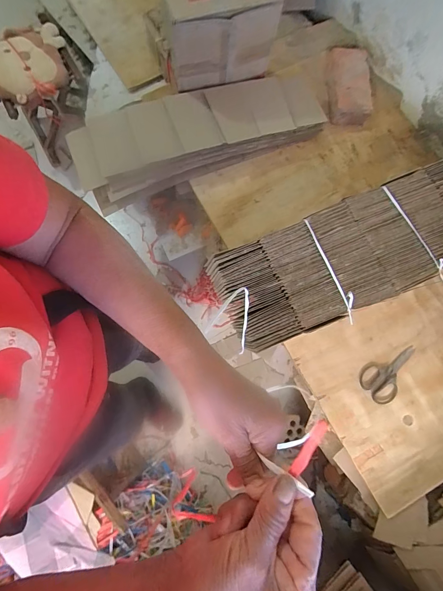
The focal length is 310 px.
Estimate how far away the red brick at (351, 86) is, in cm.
102.1
